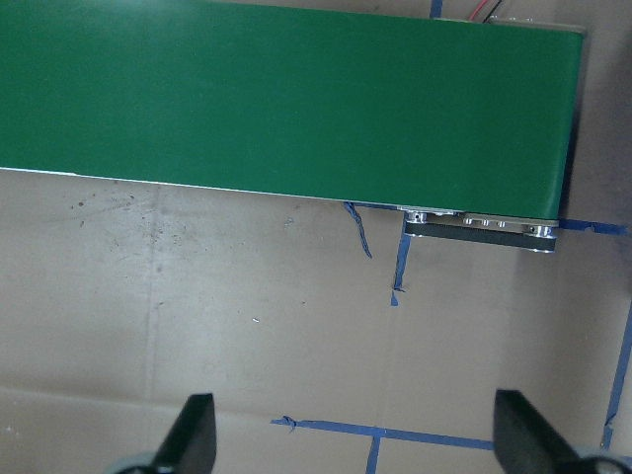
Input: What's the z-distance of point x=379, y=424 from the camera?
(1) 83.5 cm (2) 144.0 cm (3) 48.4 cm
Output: 3
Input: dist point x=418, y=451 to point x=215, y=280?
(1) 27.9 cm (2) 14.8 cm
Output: 1
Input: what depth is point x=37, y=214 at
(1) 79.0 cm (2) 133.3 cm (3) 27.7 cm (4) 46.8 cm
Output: 4
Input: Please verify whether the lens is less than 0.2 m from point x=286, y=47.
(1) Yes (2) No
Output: 2
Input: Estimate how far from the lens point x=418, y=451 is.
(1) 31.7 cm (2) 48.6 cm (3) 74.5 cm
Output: 2
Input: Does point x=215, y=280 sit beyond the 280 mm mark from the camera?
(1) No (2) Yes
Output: 2
